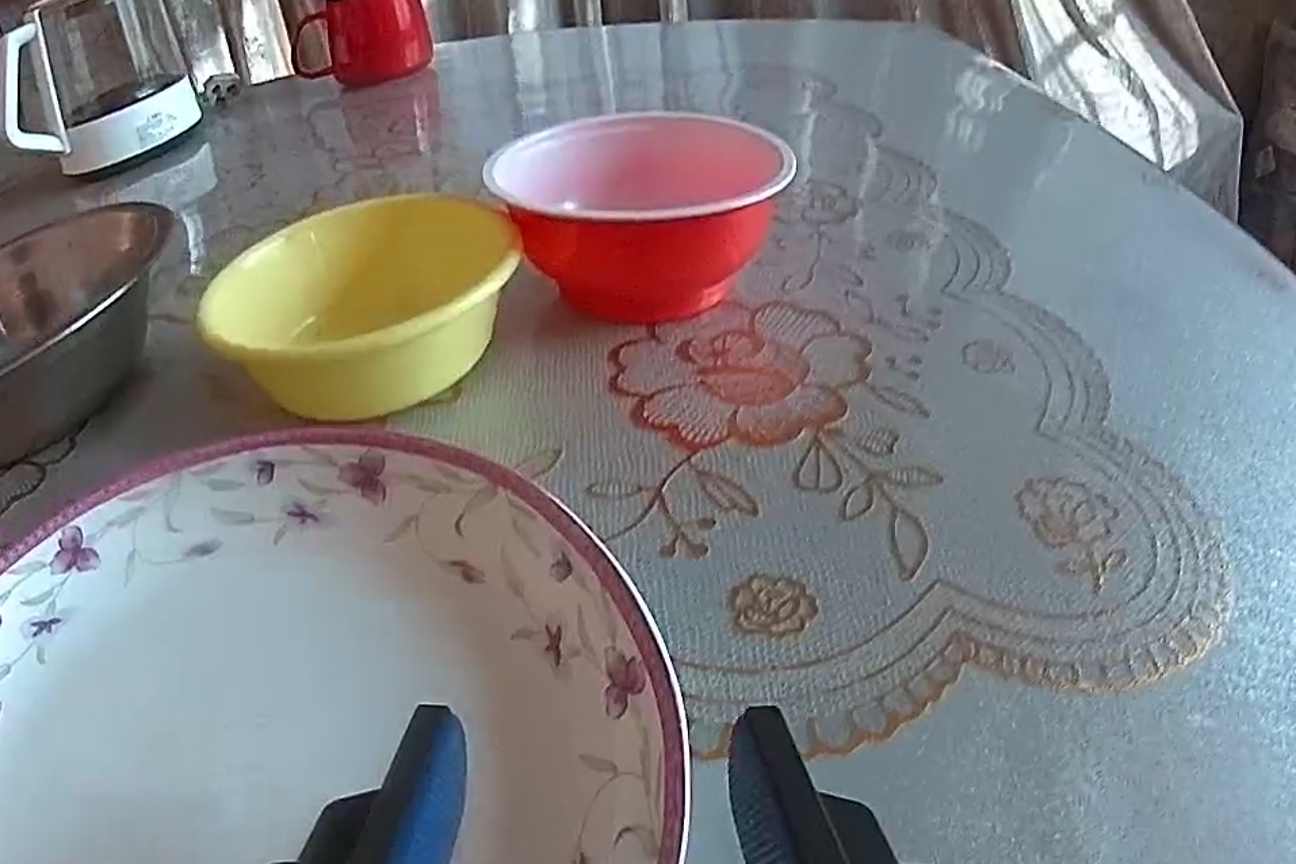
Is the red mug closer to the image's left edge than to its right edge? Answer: yes
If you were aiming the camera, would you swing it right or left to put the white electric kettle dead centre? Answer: left
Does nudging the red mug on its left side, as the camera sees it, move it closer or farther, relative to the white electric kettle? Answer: farther
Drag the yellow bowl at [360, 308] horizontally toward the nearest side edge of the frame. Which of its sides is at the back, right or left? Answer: right
